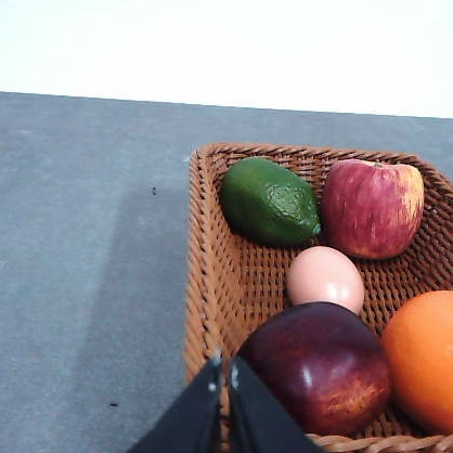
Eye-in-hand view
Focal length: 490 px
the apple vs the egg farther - the apple
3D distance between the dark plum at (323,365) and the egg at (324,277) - 3.6 inches
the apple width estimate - 2.7 inches
